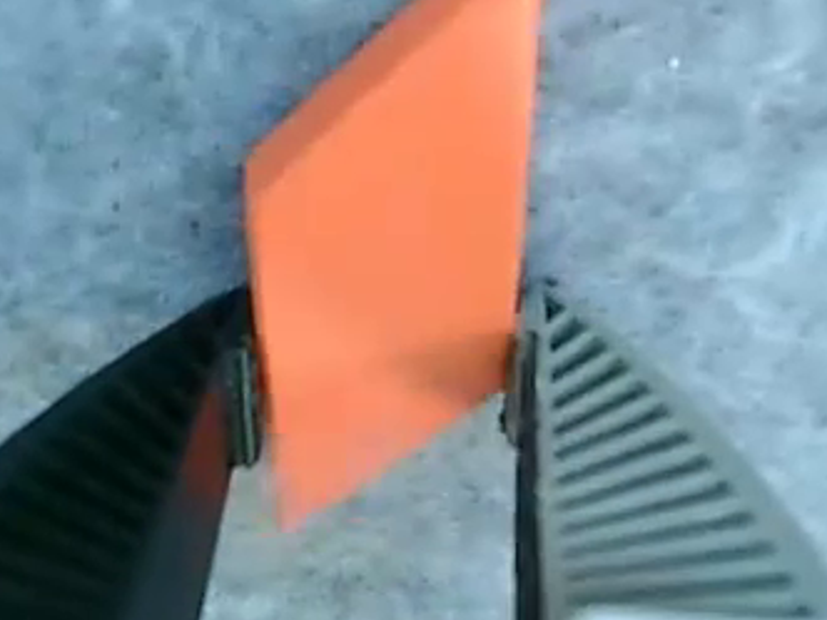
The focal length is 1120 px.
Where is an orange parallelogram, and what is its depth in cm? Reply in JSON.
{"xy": [387, 192], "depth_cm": 11.0}
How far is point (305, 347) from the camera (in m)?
0.121
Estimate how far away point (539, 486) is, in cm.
9.2
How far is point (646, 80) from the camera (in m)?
0.108
